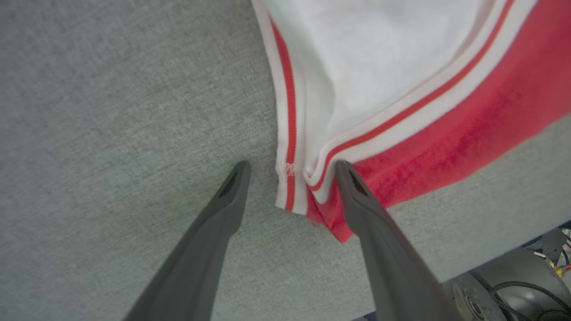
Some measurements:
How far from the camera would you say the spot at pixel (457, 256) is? Approx. 144 millimetres
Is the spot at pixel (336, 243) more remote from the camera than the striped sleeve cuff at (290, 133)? Yes
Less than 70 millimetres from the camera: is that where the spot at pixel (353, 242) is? No
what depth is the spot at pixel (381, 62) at Approx. 87 millimetres
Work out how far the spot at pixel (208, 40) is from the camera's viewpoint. Approx. 82 millimetres
